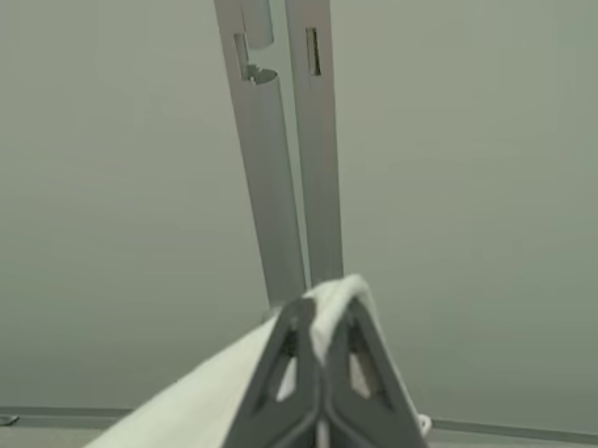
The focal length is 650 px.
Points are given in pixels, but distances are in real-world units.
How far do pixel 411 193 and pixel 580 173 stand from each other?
0.420 ft

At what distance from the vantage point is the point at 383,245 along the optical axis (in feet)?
1.814

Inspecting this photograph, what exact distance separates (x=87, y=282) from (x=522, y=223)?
0.393 metres

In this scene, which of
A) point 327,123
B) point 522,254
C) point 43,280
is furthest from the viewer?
point 43,280

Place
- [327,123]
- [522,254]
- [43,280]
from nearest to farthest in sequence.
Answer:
[327,123] → [522,254] → [43,280]

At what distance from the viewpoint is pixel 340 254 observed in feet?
1.849

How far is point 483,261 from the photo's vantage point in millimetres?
551

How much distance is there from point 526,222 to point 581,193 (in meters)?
0.047

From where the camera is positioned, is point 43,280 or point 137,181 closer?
point 137,181

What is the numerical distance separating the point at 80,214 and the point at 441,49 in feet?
1.075

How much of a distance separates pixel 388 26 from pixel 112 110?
21.9cm

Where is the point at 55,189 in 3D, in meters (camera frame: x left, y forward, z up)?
(0.206, 0.553, 0.029)

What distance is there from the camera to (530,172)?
500mm

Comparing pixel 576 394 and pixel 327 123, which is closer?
pixel 327 123

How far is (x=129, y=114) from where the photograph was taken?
20.06 inches

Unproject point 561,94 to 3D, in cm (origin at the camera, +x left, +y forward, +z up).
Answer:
(-18.6, 46.4, 9.1)

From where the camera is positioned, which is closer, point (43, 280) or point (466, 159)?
point (466, 159)

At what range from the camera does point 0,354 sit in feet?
2.206

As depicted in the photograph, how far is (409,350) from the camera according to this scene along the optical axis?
615 millimetres

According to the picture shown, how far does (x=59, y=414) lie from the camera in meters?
0.704

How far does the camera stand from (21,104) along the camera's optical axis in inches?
20.21

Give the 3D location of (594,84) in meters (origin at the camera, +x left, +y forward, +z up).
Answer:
(-0.207, 0.457, 0.097)

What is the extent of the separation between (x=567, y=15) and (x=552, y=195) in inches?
5.50
